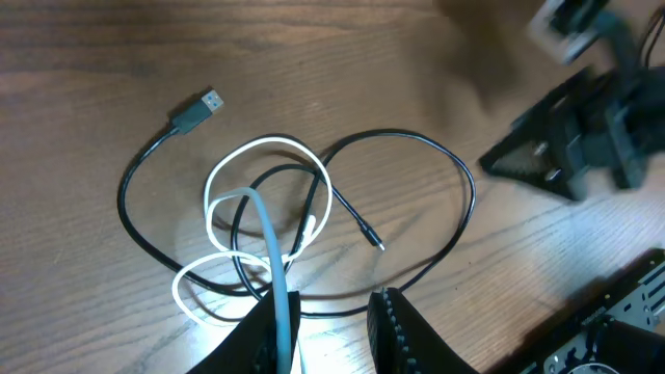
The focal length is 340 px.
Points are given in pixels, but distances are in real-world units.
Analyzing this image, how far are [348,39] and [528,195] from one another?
0.888 feet

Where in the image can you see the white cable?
(272,140)

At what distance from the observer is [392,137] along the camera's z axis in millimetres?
320

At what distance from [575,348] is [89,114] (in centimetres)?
53.0

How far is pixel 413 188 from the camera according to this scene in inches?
12.99

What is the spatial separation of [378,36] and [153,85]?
19.7 centimetres

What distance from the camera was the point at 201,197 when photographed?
25.8 centimetres

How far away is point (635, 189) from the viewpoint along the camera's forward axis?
0.693 feet

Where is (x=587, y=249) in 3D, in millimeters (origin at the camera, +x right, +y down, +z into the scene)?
(327, 81, 433)

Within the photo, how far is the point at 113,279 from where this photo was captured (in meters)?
0.237

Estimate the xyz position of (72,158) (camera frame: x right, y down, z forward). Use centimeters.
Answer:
(-17.8, -2.0, 22.6)

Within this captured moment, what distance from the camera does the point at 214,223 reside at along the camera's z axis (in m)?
0.263

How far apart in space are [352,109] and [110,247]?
218 millimetres

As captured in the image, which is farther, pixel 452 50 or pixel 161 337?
pixel 452 50

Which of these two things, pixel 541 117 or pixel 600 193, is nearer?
pixel 541 117

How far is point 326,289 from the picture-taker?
29.8 cm

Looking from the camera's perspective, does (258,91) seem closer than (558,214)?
Yes

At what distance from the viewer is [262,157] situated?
0.275m

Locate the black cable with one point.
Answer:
(472, 193)

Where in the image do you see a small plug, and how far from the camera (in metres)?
(371, 238), 0.311 metres

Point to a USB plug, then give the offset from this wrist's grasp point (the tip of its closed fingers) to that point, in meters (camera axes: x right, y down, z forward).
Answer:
[197, 112], offset (-0.101, -0.089, 0.154)
